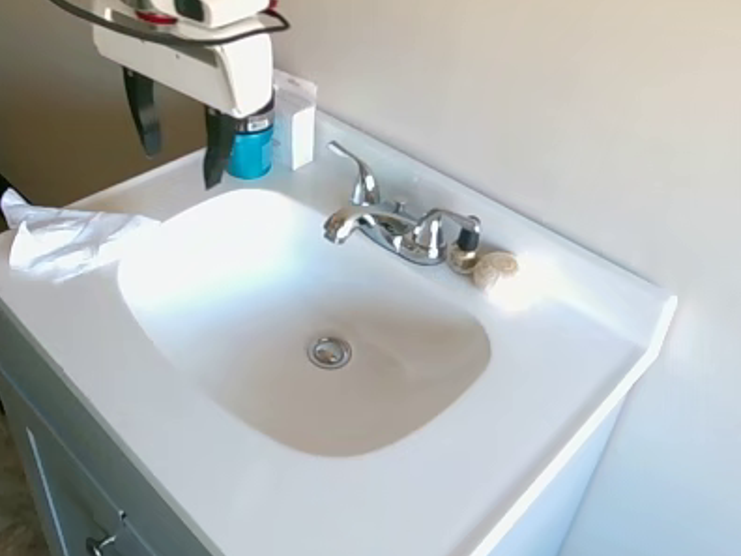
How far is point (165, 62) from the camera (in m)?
0.650
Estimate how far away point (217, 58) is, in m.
0.602
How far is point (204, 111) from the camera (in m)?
0.654
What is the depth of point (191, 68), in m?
0.629
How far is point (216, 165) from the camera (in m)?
0.689
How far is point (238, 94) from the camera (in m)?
0.602
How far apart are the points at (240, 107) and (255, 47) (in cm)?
5.0
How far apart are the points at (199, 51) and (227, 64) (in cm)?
4.2
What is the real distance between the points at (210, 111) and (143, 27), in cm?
9.6
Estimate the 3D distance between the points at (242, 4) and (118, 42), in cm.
16.0
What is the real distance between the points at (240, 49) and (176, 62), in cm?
7.9
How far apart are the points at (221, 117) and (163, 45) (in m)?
0.079
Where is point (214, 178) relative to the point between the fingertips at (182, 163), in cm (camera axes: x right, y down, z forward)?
3.5, 1.5, -3.0
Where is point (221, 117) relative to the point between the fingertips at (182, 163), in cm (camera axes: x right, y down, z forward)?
4.7, -3.9, -7.6
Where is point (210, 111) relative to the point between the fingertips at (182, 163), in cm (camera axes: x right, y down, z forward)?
3.8, -4.3, -8.1
